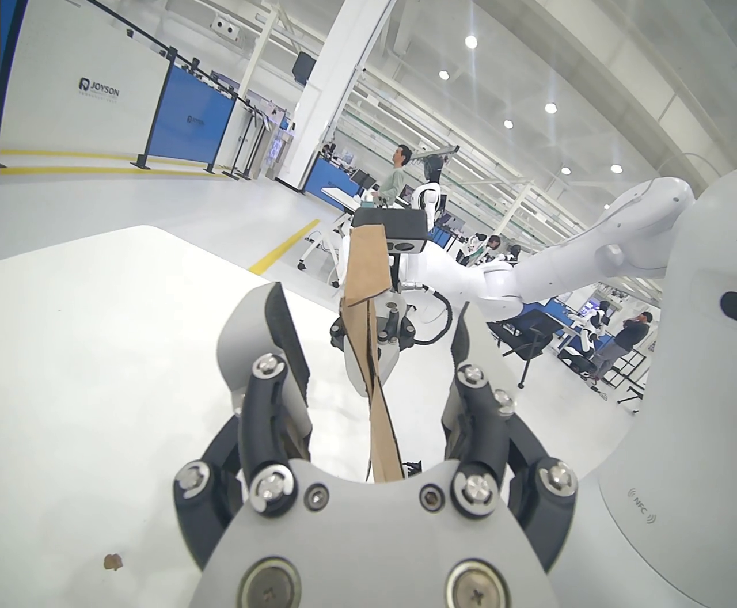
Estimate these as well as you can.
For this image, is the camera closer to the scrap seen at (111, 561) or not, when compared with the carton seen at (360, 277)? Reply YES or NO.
NO

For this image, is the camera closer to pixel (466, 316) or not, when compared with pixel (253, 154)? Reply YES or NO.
YES

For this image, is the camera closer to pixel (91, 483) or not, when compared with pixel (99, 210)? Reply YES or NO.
YES

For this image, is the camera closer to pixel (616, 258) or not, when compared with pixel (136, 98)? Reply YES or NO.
YES

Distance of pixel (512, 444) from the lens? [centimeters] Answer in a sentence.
Pixel (512, 444) has a depth from the camera of 7.5 centimeters.

